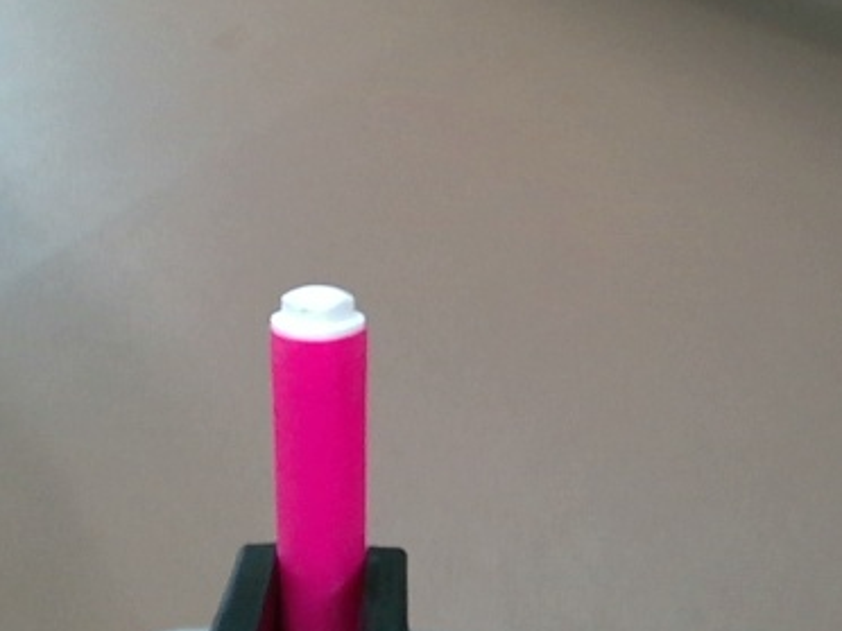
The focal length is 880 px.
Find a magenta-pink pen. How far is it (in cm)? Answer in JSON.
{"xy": [318, 514], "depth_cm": 13.5}
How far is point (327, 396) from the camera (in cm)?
13.0
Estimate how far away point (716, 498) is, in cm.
34.8
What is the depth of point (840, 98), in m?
0.485
